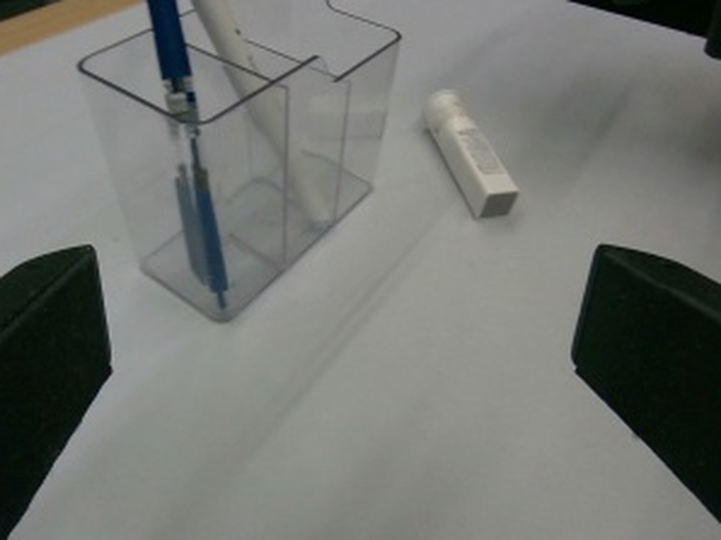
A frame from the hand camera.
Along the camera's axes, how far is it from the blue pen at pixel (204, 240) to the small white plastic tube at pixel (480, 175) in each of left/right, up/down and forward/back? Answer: Right: 131 mm, then up: 42 mm, then forward: 75 mm
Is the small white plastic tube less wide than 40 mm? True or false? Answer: True
